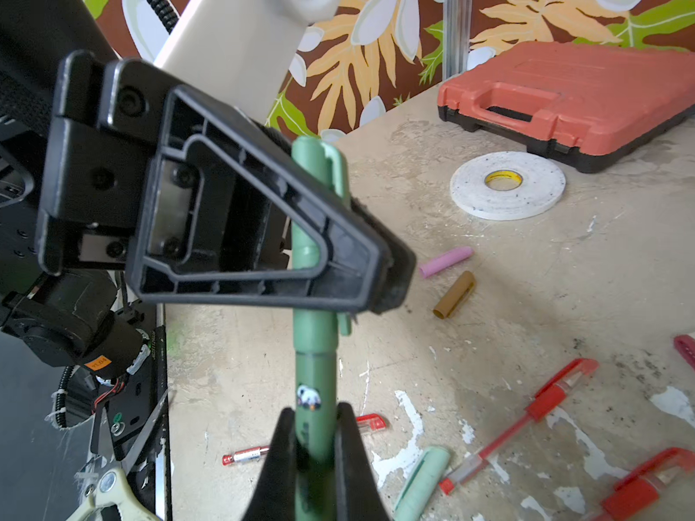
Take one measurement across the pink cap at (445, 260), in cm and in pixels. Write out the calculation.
Actual size ≈ 6.1 cm
Endpoints: (421, 273), (471, 248)
Size in pixels = √((471 − 421)² + (273 − 248)²) = 56 px
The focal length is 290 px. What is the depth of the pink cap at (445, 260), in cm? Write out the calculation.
Distance = focal length × actual size / size in pixels = 290 × 6.1 / 56 = 31.6 cm
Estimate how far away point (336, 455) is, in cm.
7.2
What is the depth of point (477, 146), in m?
0.45
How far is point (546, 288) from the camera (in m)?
0.28
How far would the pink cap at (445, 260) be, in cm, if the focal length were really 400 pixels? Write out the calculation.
Distance = focal length × actual size / size in pixels = 400 × 6.1 / 56 = 43.6 cm
